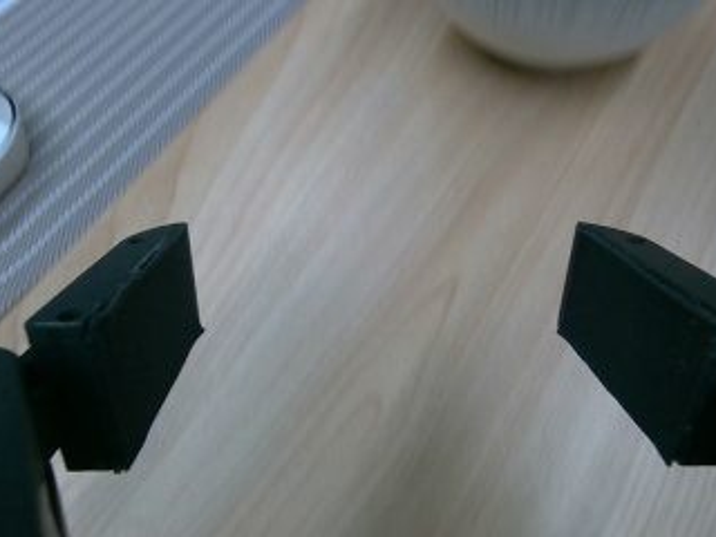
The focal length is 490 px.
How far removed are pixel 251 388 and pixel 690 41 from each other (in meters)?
0.244

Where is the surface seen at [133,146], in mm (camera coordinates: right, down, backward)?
(-101, -55, -215)

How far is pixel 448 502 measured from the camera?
152 millimetres

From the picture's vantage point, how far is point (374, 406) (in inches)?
6.49

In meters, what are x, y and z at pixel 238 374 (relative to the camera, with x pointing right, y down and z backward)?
(-0.042, 0.037, -0.171)

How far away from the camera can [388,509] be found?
0.498ft

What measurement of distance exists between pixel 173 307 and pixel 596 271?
0.264 feet

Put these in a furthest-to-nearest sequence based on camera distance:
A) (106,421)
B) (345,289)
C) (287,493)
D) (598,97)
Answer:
(598,97)
(345,289)
(287,493)
(106,421)

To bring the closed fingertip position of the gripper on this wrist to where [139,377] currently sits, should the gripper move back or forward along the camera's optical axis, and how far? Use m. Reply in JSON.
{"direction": "back", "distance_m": 0.029}

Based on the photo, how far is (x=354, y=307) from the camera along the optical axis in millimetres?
179

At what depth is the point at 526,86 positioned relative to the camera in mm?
217

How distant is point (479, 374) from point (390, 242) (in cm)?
5.9

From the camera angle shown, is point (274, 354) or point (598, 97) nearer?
point (274, 354)

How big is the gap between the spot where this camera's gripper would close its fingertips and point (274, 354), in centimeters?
8.2

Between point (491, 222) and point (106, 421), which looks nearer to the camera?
point (106, 421)

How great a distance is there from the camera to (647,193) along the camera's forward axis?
0.619 ft

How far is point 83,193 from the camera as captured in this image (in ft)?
0.675

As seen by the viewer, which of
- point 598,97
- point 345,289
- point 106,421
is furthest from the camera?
point 598,97

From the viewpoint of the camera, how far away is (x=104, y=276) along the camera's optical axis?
8.0cm

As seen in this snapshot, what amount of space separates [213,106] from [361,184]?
0.082 metres

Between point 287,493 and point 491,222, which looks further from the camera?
point 491,222

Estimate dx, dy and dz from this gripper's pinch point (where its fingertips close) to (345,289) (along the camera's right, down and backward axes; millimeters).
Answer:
(-8, 12, -74)

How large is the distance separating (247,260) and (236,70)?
0.104m

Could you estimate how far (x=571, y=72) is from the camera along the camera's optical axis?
0.720ft

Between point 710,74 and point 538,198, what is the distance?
0.103 metres

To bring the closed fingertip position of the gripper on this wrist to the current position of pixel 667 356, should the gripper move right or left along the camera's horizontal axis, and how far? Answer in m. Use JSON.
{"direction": "right", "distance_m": 0.045}

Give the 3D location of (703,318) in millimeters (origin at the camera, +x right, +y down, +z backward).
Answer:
(50, 7, -70)
